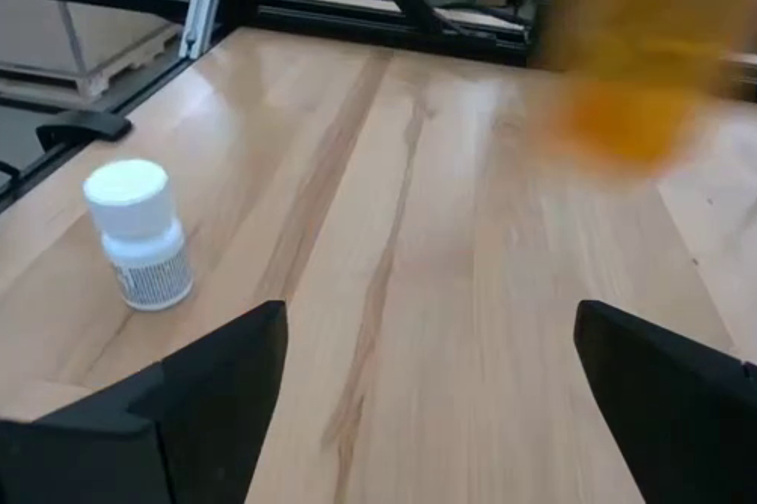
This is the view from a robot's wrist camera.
**Question:** If you measured the white bottle at <128, 186> with a tape, what would you get along its longest side? Tell me briefly.
**Answer:** Roughly 72 millimetres.

**Question:** From where this photo was taken, how far away is the white bottle at <128, 186>? Tell me briefly.
**Answer:** About 205 millimetres.

